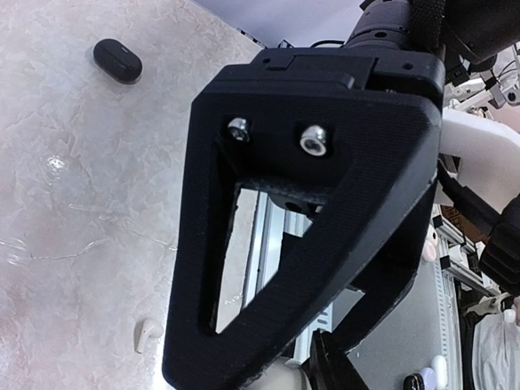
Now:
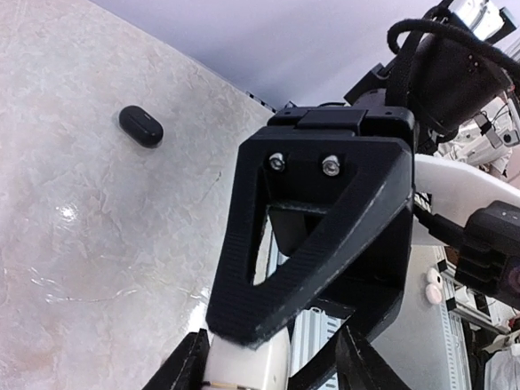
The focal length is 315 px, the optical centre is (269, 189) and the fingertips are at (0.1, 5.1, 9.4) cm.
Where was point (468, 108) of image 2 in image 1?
[508, 35]
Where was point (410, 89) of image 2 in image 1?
[444, 12]
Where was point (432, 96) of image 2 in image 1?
[465, 16]
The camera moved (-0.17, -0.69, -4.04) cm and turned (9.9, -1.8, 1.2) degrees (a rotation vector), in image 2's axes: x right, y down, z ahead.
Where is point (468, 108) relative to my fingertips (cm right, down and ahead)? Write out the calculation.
Match in image 1: (508, 35)
Lens distortion: too large to triangulate
Estimated depth ≈ 15.3 cm
Right of the camera ≈ 11.5 cm
Down from the camera ≈ -4.7 cm
Offset = (right, down, depth) - fingertips = (11.5, -4.7, 15.3) - (0.1, 5.1, 9.4) = (11.4, -9.8, 5.9) cm
Would closing now pinch that exact spot? no
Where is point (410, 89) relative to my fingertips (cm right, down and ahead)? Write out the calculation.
Match in image 1: (444, 12)
Lens distortion: too large to triangulate
Estimated depth ≈ 16.6 cm
Right of the camera ≈ 8.3 cm
Down from the camera ≈ -5.9 cm
Offset = (right, down, depth) - fingertips = (8.3, -5.9, 16.6) - (0.1, 5.1, 9.4) = (8.2, -11.0, 7.2) cm
Would closing now pinch that exact spot? no
